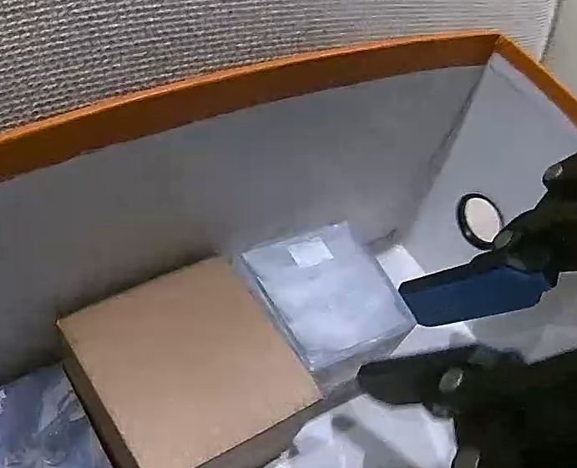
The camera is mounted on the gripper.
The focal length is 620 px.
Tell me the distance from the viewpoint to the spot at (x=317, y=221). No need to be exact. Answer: Around 228 millimeters.
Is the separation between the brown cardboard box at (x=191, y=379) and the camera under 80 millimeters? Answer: Nope.
